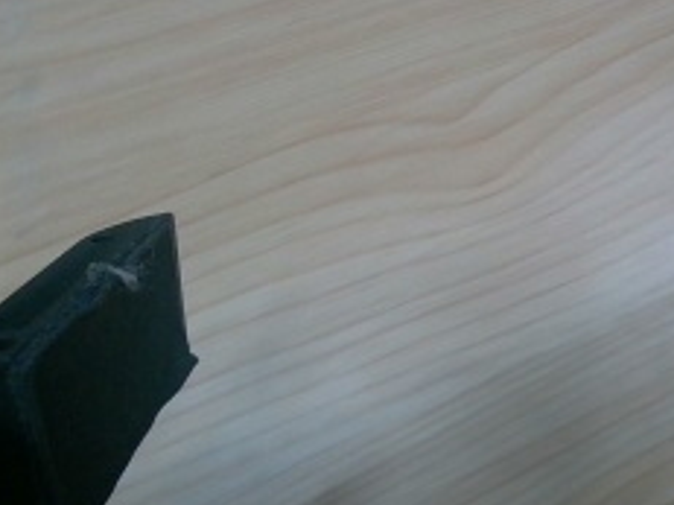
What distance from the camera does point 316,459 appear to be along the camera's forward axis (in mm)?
134

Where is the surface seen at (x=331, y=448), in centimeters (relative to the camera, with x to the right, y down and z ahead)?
(-0.1, 4.1, 13.5)

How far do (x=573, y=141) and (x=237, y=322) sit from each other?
0.327ft

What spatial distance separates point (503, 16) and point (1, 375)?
0.183 meters

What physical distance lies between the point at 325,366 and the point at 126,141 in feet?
0.329

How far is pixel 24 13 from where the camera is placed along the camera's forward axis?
0.823ft

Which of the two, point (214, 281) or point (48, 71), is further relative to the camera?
point (48, 71)

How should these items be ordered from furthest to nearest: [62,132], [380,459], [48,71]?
[48,71], [62,132], [380,459]

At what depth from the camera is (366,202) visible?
0.170m

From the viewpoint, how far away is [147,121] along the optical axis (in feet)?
0.663

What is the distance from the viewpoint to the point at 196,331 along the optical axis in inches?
6.22

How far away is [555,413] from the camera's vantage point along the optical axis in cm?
12.6

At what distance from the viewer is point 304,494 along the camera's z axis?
13.1cm

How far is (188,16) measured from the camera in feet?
0.757

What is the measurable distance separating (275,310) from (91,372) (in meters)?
0.081

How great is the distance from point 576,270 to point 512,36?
0.087 metres

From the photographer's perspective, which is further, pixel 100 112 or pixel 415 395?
pixel 100 112

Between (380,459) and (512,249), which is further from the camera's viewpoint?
(512,249)

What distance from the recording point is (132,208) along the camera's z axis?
0.604 ft

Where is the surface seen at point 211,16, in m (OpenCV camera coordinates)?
(-0.044, -0.084, 0.228)

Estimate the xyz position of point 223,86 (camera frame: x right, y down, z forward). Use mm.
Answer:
(-36, -53, 205)

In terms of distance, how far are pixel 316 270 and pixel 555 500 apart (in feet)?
0.251

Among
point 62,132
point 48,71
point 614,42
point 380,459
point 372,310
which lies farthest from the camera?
point 48,71
